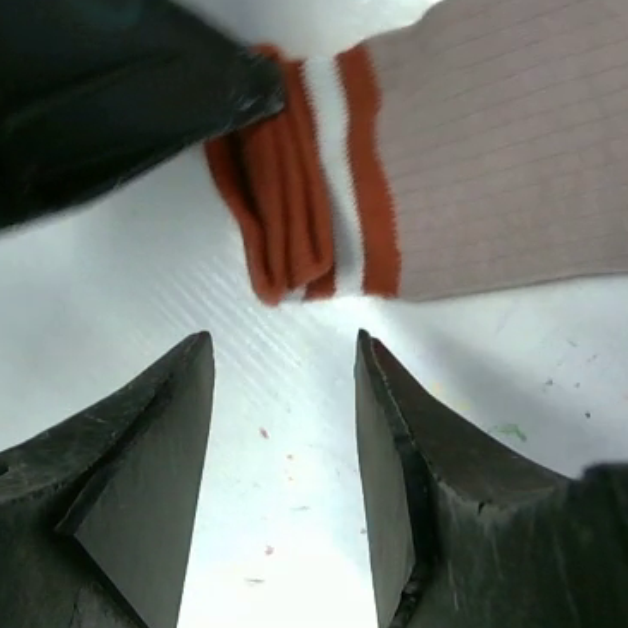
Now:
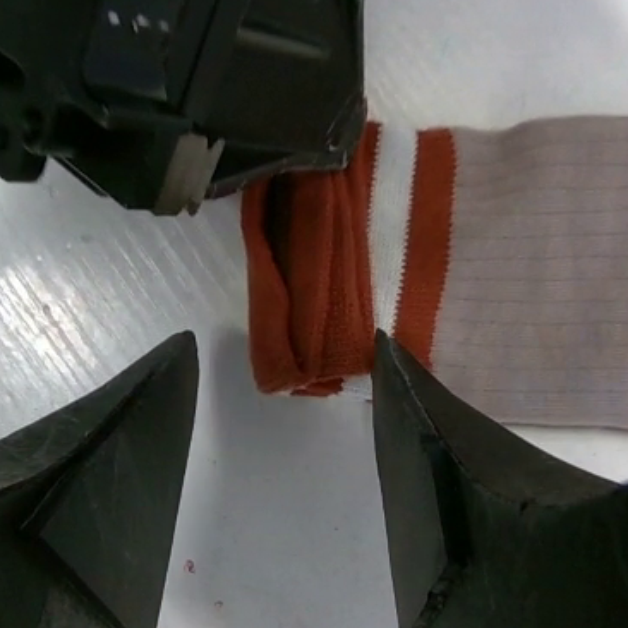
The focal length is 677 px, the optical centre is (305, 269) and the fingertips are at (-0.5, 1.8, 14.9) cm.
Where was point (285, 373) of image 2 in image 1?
[266, 291]
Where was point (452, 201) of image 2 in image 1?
[379, 108]
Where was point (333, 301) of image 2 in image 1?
[293, 225]
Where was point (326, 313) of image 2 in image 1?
[286, 238]
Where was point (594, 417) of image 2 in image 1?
[558, 270]
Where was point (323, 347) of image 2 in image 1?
[286, 265]
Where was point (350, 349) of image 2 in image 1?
[320, 258]
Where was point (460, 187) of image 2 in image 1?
[384, 93]
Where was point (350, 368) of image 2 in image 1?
[317, 274]
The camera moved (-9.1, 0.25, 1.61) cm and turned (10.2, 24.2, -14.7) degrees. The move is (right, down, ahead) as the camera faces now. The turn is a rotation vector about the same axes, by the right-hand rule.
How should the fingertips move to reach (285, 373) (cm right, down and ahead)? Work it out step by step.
Match in image 1: (266, 291)
Lens distortion: small
Without the rotation = (266, 291) rotated by (-10.2, -24.2, 14.7) degrees = (-72, 372)
Disparity in x = -72 - 285 = -357 px
Pixels from centre = -72 - 305 = -377 px
Depth = (focal length * move right - pixels from centre * move ahead) / disparity = (677 * (-9.1) - (-377) * 1.61) / (-357) = (-6160.7 - (-606.97)) / (-357) = -5553.73 / (-357) = 15.6 cm
Right of the camera = (x - centre x) * depth / focal length = (285 - 305) * 15.6 / 677 = -0.5 cm
Down from the camera = (y - centre y) * depth / focal length = (373 - 269) * 15.6 / 677 = 2.4 cm
From the fingertips = (right, down, depth) - fingertips = (-0.5, 2.4, 15.6) - (-0.5, 1.8, 14.9) = (0.0, 0.6, 0.7) cm
Would closing now pinch that exact spot? yes
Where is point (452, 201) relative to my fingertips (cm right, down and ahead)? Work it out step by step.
Match in image 1: (379, 108)
Lens distortion: small
Without the rotation = (379, 108) rotated by (-10.2, -24.2, 14.7) degrees = (114, 215)
Disparity in x = 114 - 452 = -338 px
Pixels from centre = 114 - 305 = -191 px
Depth = (focal length * move right - pixels from centre * move ahead) / disparity = (677 * (-9.1) - (-191) * 1.61) / (-338) = (-6160.7 - (-307.51)) / (-338) = -5853.19 / (-338) = 17.3 cm
Right of the camera = (x - centre x) * depth / focal length = (452 - 305) * 17.3 / 677 = 3.8 cm
Down from the camera = (y - centre y) * depth / focal length = (201 - 269) * 17.3 / 677 = -1.7 cm
From the fingertips = (right, down, depth) - fingertips = (3.8, -1.7, 17.3) - (-0.5, 1.8, 14.9) = (4.3, -3.5, 2.4) cm
Would closing now pinch that exact spot? no
